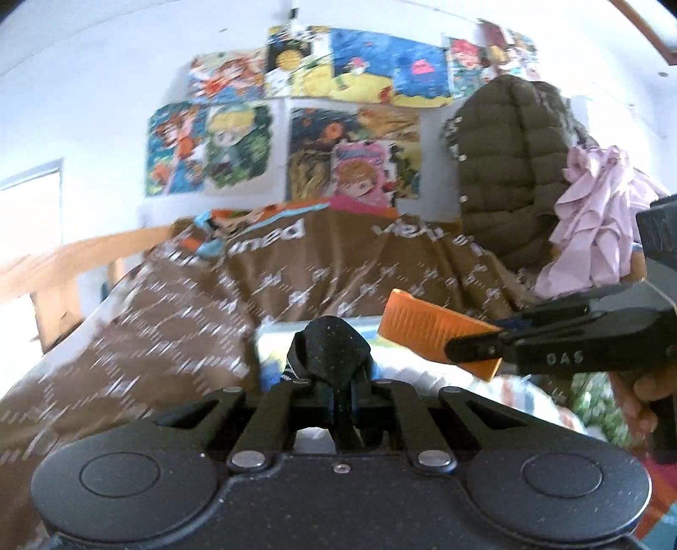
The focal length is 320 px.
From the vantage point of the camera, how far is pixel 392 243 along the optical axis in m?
0.733

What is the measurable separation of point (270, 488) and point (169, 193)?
1257 mm

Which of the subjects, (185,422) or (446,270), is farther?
(446,270)

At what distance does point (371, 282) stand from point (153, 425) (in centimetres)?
59.0

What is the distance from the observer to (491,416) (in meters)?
0.080

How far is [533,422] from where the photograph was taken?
6.7 cm

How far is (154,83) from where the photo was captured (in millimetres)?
912

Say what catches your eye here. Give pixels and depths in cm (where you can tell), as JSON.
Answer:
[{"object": "dark black-and-blue cloth", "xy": [330, 351]}, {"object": "olive quilted jacket", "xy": [508, 169], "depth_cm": 81.5}]

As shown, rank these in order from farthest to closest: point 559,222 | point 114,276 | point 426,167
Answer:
1. point 426,167
2. point 559,222
3. point 114,276

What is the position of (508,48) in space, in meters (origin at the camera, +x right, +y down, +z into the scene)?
(0.844, -1.236, 1.079)

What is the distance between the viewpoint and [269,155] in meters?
1.081

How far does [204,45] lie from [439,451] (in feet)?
4.817

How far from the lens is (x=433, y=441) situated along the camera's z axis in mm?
67

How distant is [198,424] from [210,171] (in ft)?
3.902

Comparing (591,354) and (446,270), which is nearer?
(591,354)

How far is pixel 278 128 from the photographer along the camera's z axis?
106.1 centimetres

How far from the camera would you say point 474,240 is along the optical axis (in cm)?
92.4

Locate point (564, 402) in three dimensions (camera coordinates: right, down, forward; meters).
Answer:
(0.280, 0.140, 0.311)
